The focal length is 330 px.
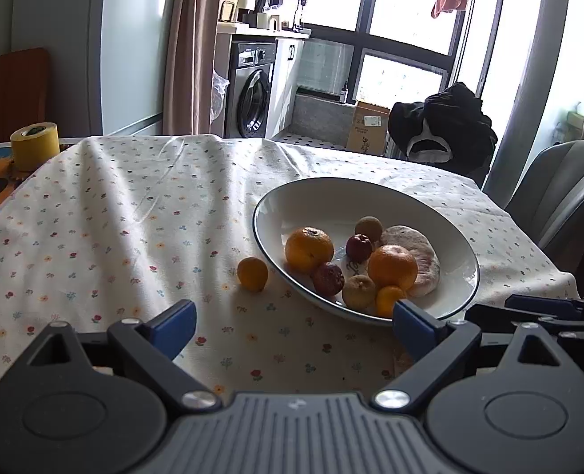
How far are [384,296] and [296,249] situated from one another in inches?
3.06

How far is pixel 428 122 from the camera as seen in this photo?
115.0 cm

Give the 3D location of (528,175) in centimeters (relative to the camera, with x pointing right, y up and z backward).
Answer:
(94.7, 23.5, -106.0)

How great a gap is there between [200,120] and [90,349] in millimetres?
1349

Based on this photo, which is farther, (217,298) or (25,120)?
(25,120)

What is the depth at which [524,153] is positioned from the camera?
106.9 cm

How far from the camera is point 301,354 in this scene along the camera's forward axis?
0.219 m

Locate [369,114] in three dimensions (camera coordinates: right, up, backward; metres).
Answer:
(0.591, 0.933, -2.360)

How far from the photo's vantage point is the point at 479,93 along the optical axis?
5.347ft

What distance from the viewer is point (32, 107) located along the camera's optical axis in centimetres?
69.5

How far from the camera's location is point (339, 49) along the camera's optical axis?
2526 millimetres

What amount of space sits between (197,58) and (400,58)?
79.00 inches

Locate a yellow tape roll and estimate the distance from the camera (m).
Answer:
[35,145], 0.352 m

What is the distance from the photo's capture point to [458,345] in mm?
79

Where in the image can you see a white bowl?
(344, 203)

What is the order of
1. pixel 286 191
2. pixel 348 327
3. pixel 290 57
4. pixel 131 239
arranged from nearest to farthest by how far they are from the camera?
pixel 348 327, pixel 131 239, pixel 286 191, pixel 290 57

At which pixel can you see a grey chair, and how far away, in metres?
(566,190), 0.857 metres

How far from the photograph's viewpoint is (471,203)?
469mm

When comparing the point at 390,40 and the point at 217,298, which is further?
the point at 390,40
